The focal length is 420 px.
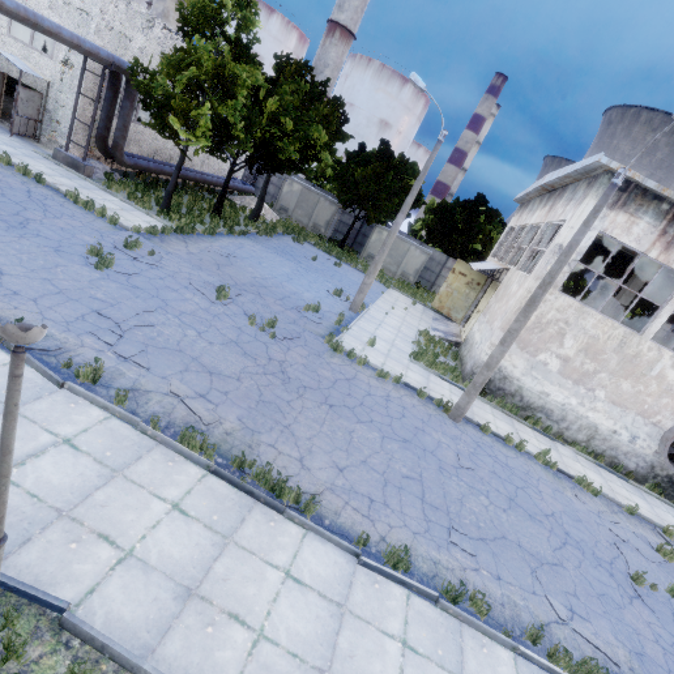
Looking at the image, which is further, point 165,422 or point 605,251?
point 605,251

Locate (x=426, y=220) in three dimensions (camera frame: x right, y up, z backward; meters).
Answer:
(10.04, 12.85, -47.25)

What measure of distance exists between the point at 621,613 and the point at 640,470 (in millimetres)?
11109

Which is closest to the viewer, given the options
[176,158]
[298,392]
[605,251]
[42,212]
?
[298,392]

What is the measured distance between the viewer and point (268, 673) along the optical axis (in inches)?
189

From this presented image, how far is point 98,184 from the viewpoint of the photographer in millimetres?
19904

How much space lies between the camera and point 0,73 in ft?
70.8

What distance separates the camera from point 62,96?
2128cm

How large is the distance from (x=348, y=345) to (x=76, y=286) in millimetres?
9132

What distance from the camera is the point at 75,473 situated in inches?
239

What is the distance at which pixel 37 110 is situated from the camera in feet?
70.9

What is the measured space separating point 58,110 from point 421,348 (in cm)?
2131

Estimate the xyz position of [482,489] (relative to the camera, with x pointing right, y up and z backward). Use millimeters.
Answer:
(3977, -4175, -11076)

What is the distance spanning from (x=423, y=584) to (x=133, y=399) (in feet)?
20.9

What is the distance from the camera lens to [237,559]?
5.96 metres

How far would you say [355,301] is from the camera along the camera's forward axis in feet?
68.8

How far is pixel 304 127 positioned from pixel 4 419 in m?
22.3

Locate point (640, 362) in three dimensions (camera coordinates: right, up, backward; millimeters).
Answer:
(12357, -1086, -16707)

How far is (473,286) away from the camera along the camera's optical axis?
29.4m

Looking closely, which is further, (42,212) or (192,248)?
(192,248)

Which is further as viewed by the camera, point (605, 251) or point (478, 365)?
point (605, 251)

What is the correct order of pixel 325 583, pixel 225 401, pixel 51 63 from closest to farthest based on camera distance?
pixel 325 583, pixel 225 401, pixel 51 63

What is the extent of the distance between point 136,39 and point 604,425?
2909 cm
